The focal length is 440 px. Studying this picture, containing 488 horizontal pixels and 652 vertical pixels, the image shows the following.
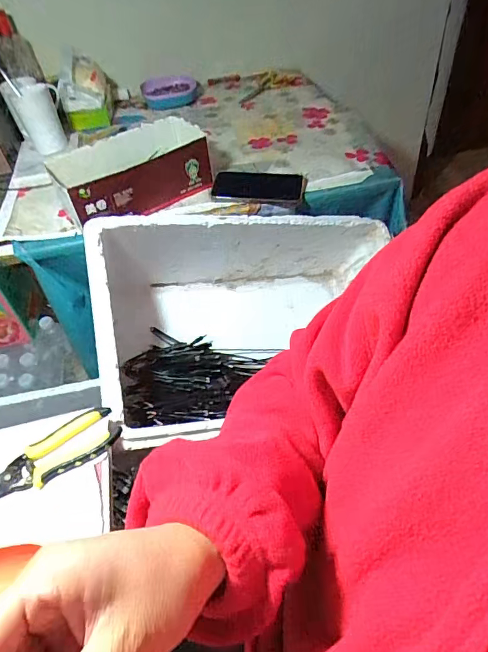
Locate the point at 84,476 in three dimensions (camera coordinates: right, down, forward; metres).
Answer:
(-0.173, 0.163, 0.480)

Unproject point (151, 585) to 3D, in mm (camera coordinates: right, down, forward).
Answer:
(-43, 121, 207)

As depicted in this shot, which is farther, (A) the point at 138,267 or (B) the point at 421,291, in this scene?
(A) the point at 138,267

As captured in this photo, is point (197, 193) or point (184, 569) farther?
point (197, 193)

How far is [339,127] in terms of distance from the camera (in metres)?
0.921

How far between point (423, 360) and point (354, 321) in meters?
0.062

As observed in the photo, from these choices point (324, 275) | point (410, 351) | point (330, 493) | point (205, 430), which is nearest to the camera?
point (410, 351)

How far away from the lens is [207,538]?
23.7 centimetres

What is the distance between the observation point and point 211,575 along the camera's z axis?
23.0 centimetres

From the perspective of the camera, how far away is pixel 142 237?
2.273 feet

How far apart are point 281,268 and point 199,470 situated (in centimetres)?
66.2

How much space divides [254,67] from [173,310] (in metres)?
0.695

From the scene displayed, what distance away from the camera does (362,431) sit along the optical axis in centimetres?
27.1

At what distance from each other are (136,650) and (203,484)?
3.28 inches

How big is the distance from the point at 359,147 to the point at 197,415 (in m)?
0.610

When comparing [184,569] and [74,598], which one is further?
[184,569]

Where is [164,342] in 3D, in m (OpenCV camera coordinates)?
(-0.144, 0.031, 0.804)

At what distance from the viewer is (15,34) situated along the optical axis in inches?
36.34

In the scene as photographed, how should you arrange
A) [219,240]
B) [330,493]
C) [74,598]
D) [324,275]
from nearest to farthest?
[74,598] < [330,493] < [219,240] < [324,275]

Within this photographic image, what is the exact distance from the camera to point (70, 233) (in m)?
0.759

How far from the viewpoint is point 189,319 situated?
847mm

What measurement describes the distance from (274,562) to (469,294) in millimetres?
175

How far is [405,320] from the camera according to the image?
9.85 inches
